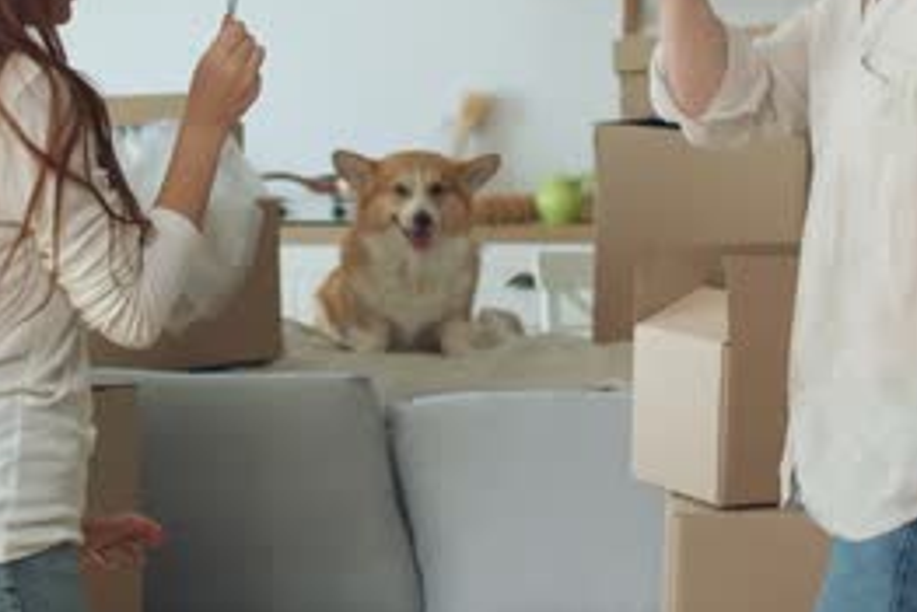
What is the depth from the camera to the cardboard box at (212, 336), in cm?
338.9
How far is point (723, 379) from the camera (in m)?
2.627
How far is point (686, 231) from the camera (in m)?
3.281
